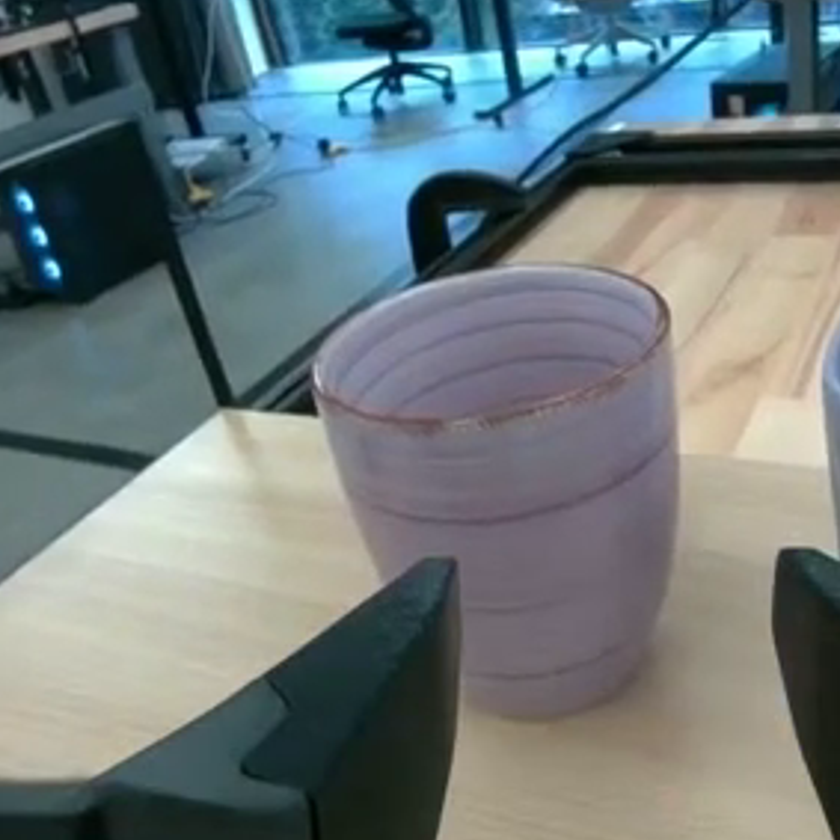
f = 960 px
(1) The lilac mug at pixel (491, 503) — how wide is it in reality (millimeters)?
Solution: 78 millimeters.
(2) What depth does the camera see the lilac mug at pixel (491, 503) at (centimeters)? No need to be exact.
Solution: 21 centimeters.
